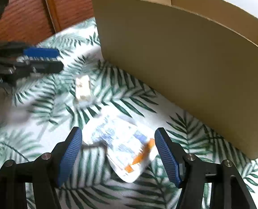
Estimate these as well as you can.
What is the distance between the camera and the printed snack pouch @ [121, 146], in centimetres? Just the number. 14.6
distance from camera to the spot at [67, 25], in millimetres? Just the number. 652
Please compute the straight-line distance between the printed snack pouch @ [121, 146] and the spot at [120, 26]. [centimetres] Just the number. 14.4
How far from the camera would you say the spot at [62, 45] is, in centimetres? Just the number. 28.2
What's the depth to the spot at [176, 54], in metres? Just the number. 0.126
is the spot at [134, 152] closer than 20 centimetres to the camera Yep
